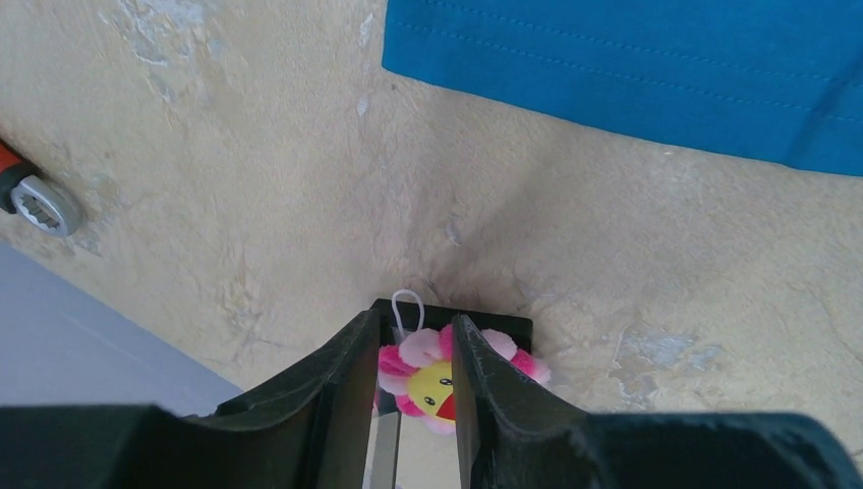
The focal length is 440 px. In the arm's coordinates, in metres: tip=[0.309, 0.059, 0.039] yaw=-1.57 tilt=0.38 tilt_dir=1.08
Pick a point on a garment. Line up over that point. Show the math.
Garment: at (714, 75)
Going straight down, the gripper lands at: (442, 266)
Gap right in the image: about 0.066 m
Gap up in the image: about 0.080 m
Image right, in the arm's axes = (cos(yaw), sin(yaw)) = (cos(-1.57), sin(-1.57)) = (0.001, -1.000)
Image up, in the arm's axes = (-sin(yaw), cos(yaw)) = (1.000, 0.001)
Move = gap right * image right + gap up * image up = 0.066 * (0.001, -1.000) + 0.080 * (1.000, 0.001) = (0.080, -0.066) m
Target = tip + move = (0.309, 0.059) + (0.080, -0.066) = (0.389, -0.007) m
Length of the move = sqrt(0.080^2 + (-0.066)^2) = 0.104 m
Lined up before moving (within 0.02 m)? 0.104 >= 0.02, so no
